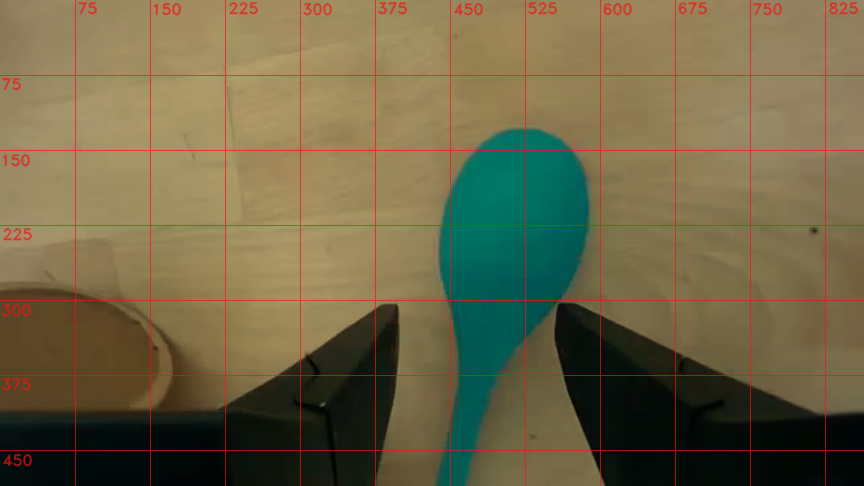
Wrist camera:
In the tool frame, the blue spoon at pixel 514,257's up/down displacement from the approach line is 1.6cm up.
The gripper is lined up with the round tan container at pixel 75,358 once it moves 11.0cm left and 1.6cm down.
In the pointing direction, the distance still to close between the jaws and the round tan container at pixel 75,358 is 0.5cm.
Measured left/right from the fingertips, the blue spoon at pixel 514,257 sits 0.9cm right.
